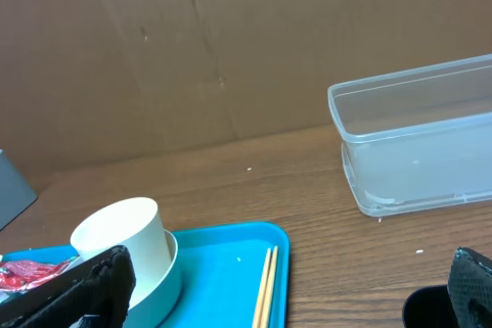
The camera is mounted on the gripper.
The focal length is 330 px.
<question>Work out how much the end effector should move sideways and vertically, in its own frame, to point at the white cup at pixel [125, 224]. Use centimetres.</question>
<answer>Left 15.7 cm, then down 12.9 cm</answer>
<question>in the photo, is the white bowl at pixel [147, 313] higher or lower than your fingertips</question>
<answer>Lower</answer>
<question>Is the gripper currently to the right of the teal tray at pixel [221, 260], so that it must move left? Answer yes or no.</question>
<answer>Yes</answer>
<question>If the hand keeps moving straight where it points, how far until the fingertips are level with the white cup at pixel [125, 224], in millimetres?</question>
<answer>179 mm</answer>
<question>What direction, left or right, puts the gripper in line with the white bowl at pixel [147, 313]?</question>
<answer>Left</answer>
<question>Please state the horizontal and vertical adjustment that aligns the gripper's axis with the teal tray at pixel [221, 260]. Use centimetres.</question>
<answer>Left 7.6 cm, then down 19.5 cm</answer>
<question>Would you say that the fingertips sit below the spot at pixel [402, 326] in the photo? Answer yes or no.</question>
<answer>No</answer>
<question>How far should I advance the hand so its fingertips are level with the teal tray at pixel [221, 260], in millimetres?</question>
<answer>203 mm</answer>
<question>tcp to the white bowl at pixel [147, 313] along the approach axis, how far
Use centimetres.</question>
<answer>12.4 cm</answer>
